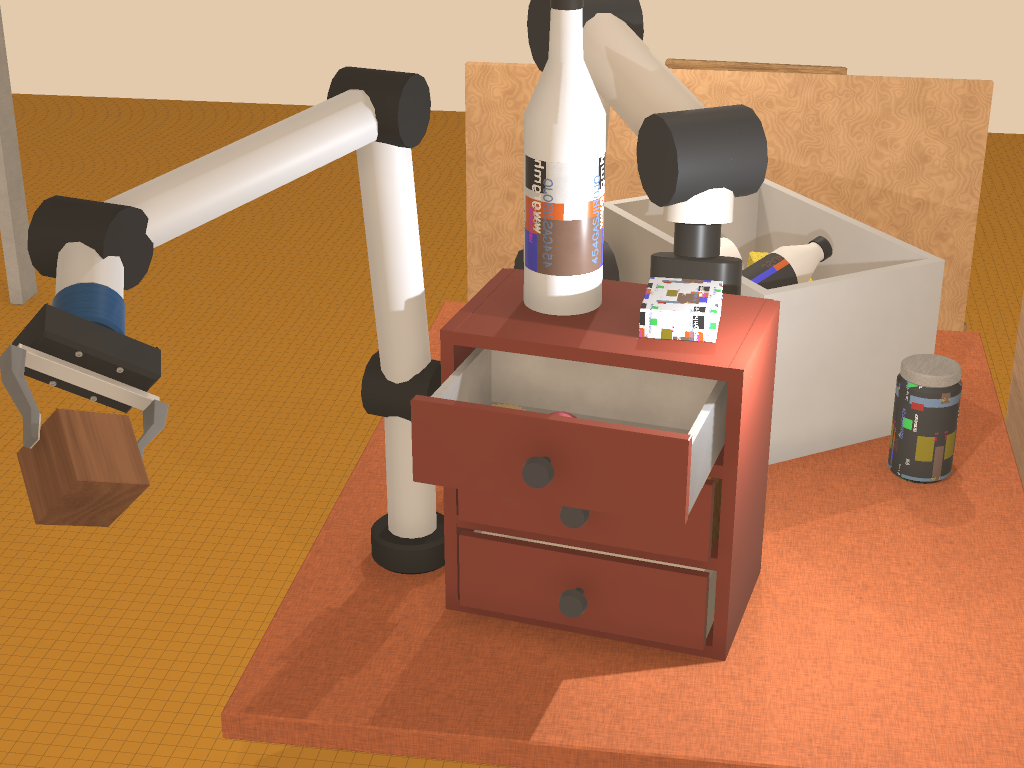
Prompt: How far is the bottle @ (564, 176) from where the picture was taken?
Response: about 147 cm

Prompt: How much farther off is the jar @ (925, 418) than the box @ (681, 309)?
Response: about 36 cm

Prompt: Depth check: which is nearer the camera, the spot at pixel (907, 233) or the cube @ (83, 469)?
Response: the cube @ (83, 469)

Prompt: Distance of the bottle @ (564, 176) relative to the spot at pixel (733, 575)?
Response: about 41 cm

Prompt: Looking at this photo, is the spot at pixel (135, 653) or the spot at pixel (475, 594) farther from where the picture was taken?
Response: the spot at pixel (135, 653)

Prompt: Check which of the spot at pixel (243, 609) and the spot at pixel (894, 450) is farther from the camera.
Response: the spot at pixel (243, 609)

